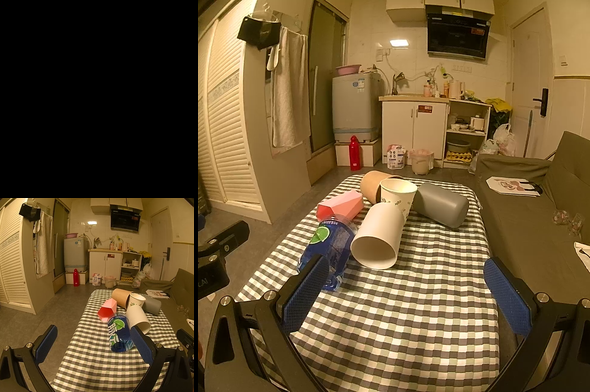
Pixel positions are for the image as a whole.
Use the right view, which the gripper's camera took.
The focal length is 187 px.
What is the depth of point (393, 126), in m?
1.95
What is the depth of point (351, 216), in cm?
36.4
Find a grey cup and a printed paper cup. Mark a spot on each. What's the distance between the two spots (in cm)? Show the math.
Grey cup: at (442, 208), depth ≈ 35.8 cm
Printed paper cup: at (397, 195), depth ≈ 33.1 cm
Offset in the image plane ≈ 9.0 cm
Depth offset = 35.8 − 33.1 = 2.7 cm
Total distance = √(offset in the image plane² + depth offset²) = √(9.0² + 2.7²) = 9.4 cm
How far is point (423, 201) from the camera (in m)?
0.38
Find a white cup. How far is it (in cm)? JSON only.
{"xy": [377, 235], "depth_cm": 25.1}
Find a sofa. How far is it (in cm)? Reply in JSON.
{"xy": [543, 217], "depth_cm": 75.1}
